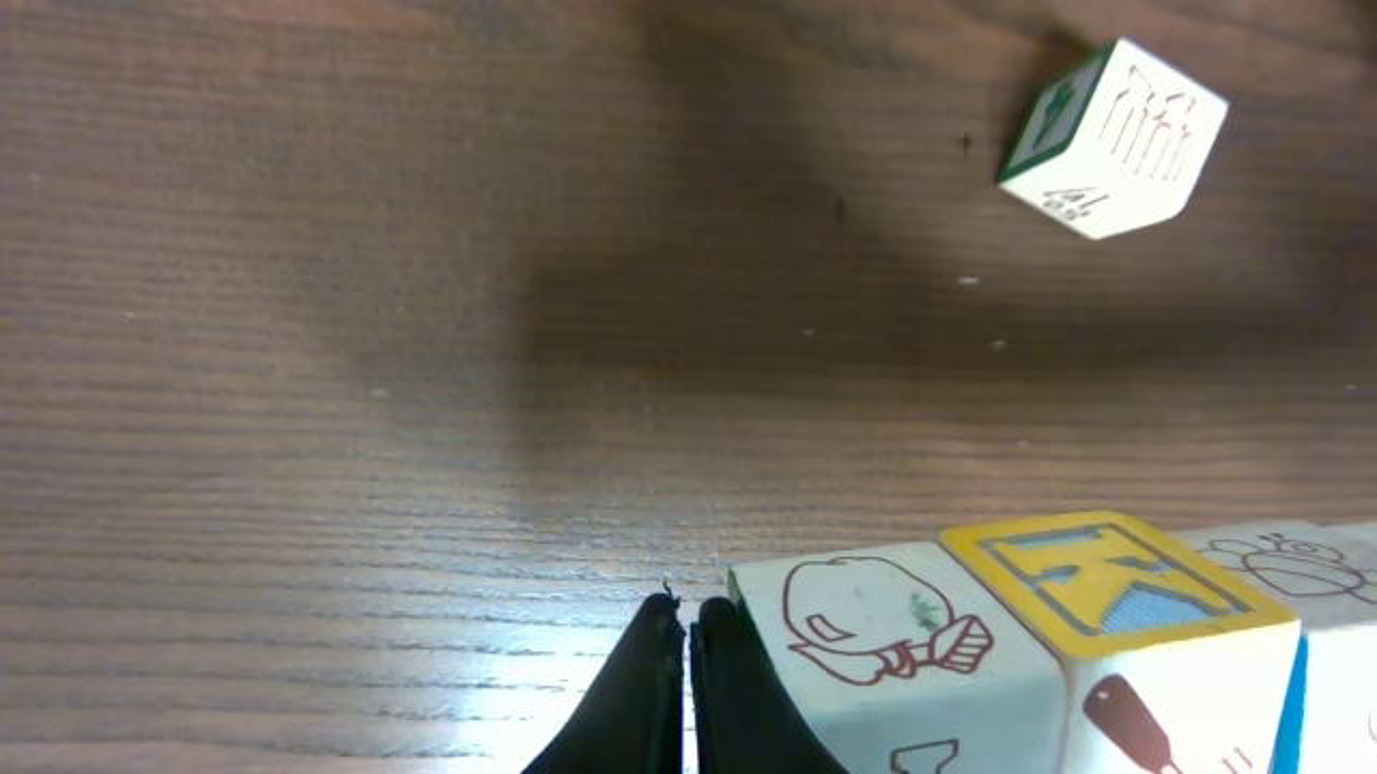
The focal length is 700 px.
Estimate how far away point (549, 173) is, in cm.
16.2
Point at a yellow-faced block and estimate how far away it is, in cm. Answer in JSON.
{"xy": [1169, 641], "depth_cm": 8.2}
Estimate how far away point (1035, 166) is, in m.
0.161
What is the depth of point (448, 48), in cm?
15.9
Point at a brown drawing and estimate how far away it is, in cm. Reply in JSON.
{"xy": [876, 624], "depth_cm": 8.7}
